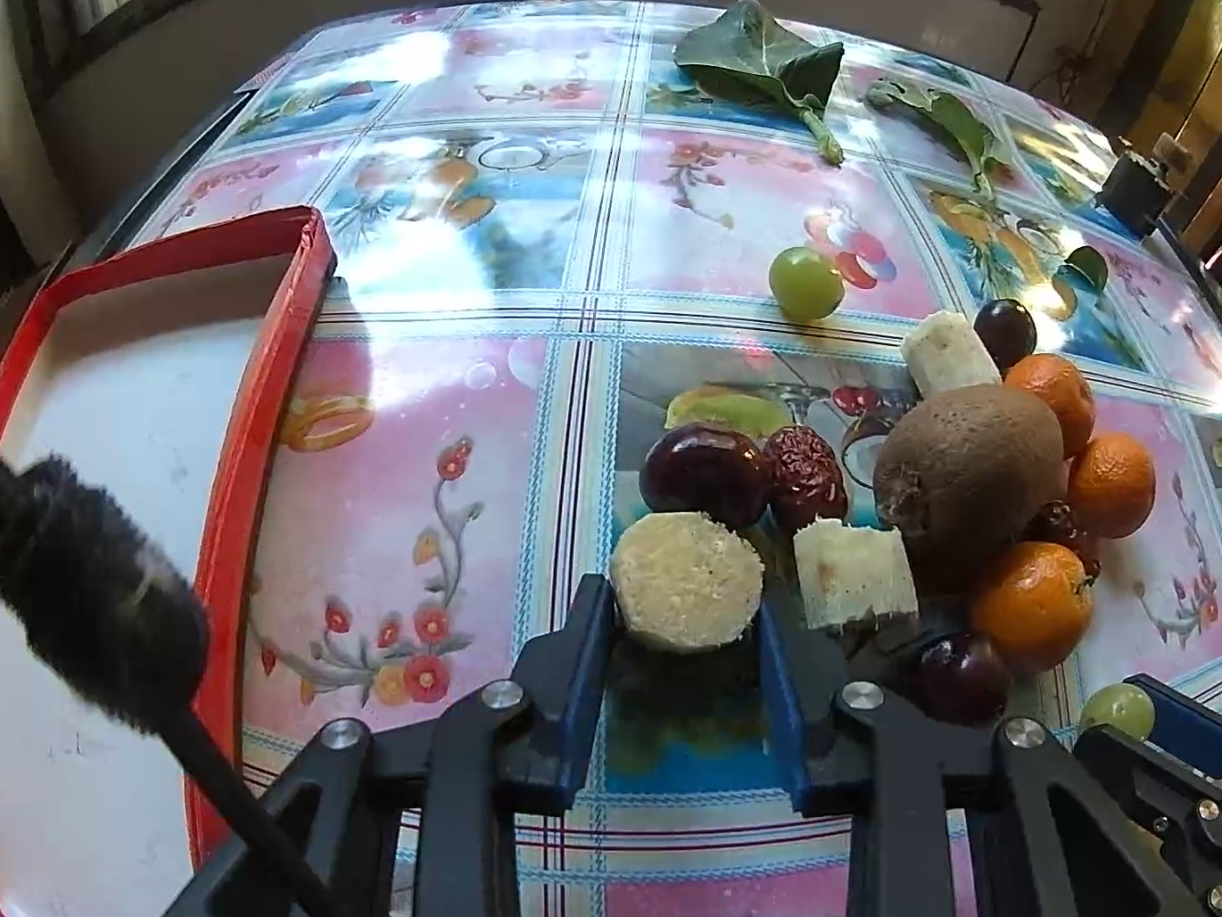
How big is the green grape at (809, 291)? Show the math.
Actual size ~ 2.5 cm
Edges: (788, 249), (822, 317)
Size in the image = sqrt((822 - 788)**2 + (317 - 249)**2) = 76 px
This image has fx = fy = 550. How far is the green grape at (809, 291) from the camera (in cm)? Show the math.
Depth = focal length * actual size / size in the image = 550 * 2.5 / 76 = 18.1 cm
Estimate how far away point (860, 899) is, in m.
0.04
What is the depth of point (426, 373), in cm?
15.3
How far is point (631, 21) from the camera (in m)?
0.31
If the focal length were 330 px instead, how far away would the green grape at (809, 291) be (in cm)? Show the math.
Depth = focal length * actual size / size in the image = 330 * 2.5 / 76 = 10.9 cm
